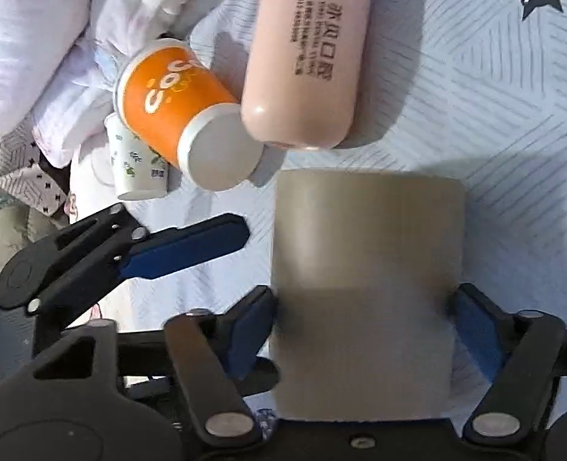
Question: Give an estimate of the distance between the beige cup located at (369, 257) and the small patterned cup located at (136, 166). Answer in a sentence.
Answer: The Euclidean distance from the beige cup located at (369, 257) to the small patterned cup located at (136, 166) measures 34.4 centimeters.

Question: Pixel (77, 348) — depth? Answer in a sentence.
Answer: Looking through the camera, pixel (77, 348) is about 8.5 centimeters away.

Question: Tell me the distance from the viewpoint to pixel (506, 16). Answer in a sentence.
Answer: Along the camera's viewing axis, pixel (506, 16) is 16.7 centimeters out.

